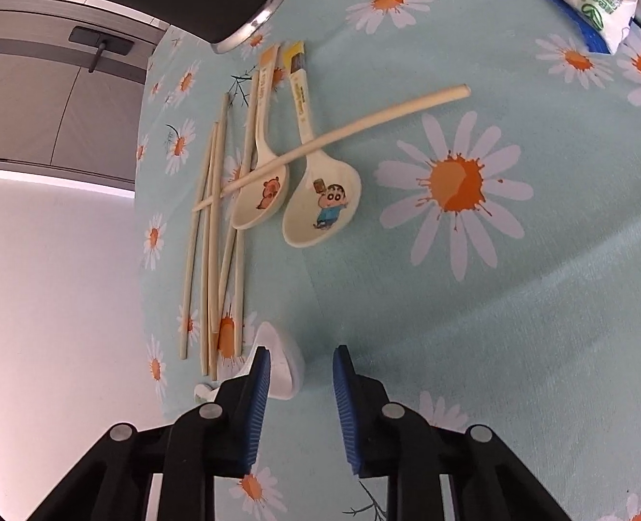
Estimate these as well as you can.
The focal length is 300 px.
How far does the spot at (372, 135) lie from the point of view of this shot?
13.0 cm

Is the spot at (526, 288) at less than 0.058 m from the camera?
no

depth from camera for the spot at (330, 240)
13.9 cm

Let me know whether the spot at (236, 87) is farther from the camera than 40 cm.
no

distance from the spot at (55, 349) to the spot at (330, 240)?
134.7 cm

